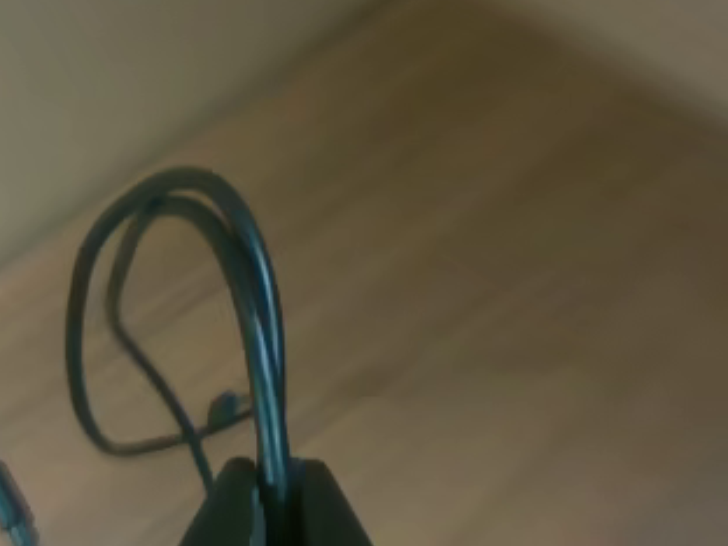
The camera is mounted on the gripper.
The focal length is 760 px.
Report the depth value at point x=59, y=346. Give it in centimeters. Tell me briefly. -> From where the picture was taken, point x=59, y=346 is about 48.1 cm away.
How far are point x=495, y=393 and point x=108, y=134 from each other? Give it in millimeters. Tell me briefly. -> The actual distance between point x=495, y=393 and point x=108, y=134 is close to 316 mm.
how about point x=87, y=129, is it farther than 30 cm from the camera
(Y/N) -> Y
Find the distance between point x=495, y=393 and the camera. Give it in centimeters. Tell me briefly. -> The range from the camera to point x=495, y=393 is 44.0 cm.
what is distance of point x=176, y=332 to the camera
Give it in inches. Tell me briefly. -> Along the camera's viewing axis, point x=176, y=332 is 18.8 in out.
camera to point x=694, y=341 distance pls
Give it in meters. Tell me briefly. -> The z-distance from the camera to point x=694, y=341 is 0.446 m.
